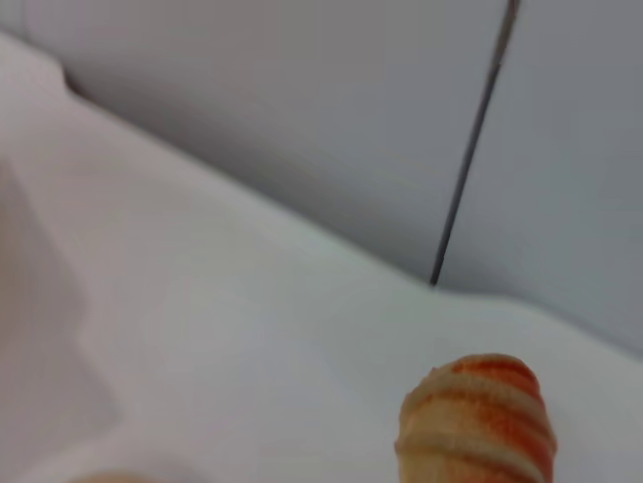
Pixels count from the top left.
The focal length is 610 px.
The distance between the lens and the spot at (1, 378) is 35.5 centimeters.
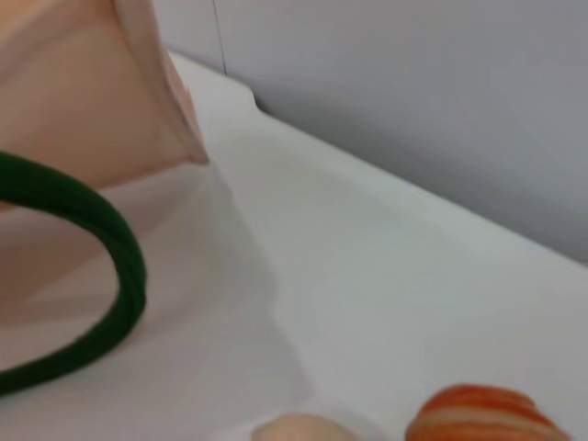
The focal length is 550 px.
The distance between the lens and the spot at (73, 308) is 39.1 centimeters.
